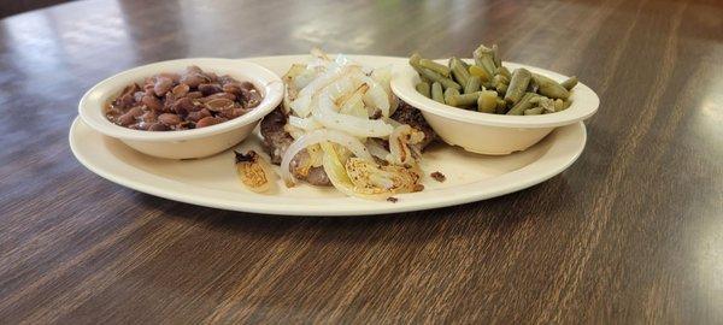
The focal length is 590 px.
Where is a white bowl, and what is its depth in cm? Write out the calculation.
Position in the image: (493, 124)
Endpoints: (394, 93), (592, 114)
Size in pixels = sqrt((592 - 394)^2 + (114 - 93)^2) = 199 px
Actual size ≈ 11.5 cm
Depth = focal length * actual size / size in pixels = 590 * 11.5 / 199 = 34.1 cm
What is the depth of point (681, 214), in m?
0.312
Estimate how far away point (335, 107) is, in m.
0.349
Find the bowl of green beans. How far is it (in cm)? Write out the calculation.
Position in the image: (491, 99)
Endpoints: (392, 89), (594, 111)
Size in pixels = sqrt((594 - 392)^2 + (111 - 89)^2) = 203 px
Actual size ≈ 12.1 cm
Depth = focal length * actual size / size in pixels = 590 * 12.1 / 203 = 35.2 cm
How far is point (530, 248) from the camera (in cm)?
28.9
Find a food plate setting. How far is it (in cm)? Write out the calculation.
Position in the image: (334, 133)
Endpoints: (70, 136), (583, 125)
Size in pixels = sqrt((583 - 70)^2 + (136 - 125)^2) = 513 px
Actual size ≈ 30.3 cm
Depth = focal length * actual size / size in pixels = 590 * 30.3 / 513 = 34.8 cm
